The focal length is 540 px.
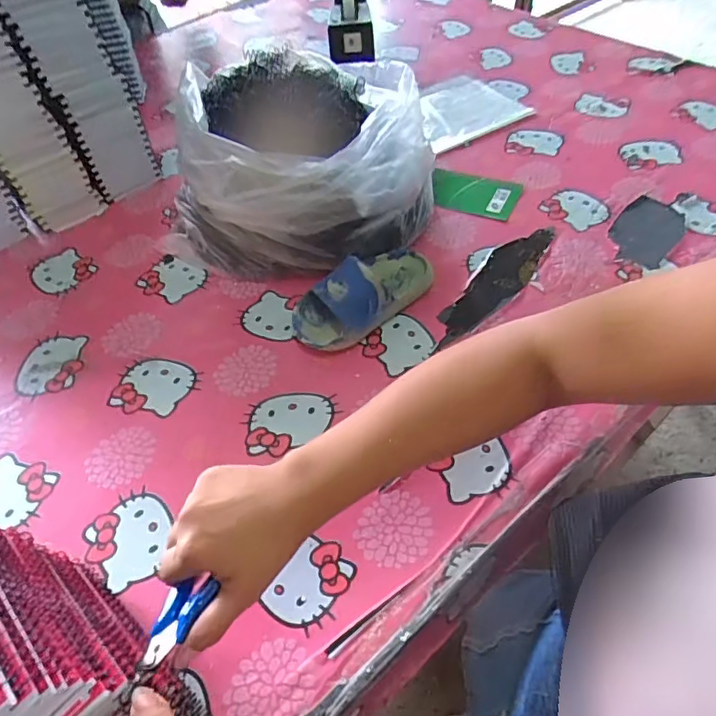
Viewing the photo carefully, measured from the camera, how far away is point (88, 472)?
520 millimetres

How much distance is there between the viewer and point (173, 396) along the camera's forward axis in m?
0.567

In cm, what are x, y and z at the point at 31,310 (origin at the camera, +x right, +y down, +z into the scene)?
(-40.4, -5.9, 66.7)

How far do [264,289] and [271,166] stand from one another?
163 mm

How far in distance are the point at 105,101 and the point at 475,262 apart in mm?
538

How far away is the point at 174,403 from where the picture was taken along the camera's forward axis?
562mm

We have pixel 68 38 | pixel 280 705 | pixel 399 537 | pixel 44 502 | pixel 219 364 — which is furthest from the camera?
pixel 68 38

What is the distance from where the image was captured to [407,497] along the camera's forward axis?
47.6cm

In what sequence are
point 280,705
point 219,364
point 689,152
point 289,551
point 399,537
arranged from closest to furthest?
point 289,551
point 280,705
point 399,537
point 219,364
point 689,152

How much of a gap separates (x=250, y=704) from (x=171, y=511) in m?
0.174

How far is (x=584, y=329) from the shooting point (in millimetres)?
352

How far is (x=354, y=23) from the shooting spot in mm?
961

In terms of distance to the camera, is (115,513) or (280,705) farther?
(115,513)

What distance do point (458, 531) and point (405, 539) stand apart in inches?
1.75

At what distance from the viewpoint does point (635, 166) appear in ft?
2.423

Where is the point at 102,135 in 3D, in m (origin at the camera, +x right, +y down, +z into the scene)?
(-0.352, -0.307, 0.742)

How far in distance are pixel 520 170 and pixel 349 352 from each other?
15.40 inches

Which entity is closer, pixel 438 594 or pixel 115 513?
pixel 438 594

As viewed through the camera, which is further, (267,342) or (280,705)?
(267,342)

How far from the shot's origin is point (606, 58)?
929 millimetres

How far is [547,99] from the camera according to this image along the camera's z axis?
2.828 ft

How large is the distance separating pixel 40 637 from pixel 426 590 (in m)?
0.268

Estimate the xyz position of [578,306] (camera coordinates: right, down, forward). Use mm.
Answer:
(147, -34, 359)
